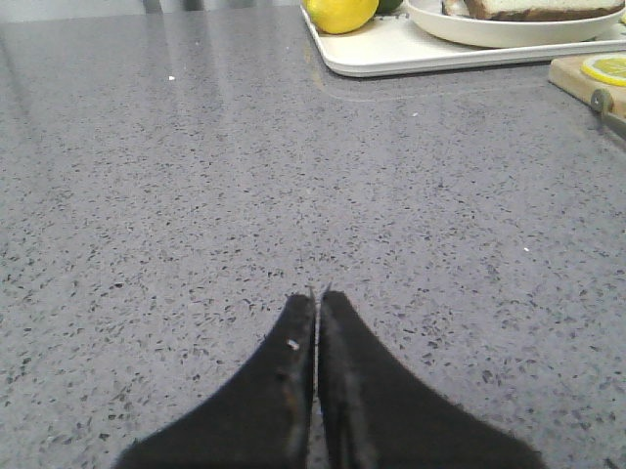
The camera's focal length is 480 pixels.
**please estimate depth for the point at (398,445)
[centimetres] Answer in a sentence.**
The point at (398,445) sits about 6.0 cm away.

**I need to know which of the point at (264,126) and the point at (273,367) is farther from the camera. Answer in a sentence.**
I'd go with the point at (264,126).

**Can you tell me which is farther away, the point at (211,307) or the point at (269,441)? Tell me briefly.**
the point at (211,307)

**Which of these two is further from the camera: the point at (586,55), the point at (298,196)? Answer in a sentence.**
The point at (586,55) is deeper.

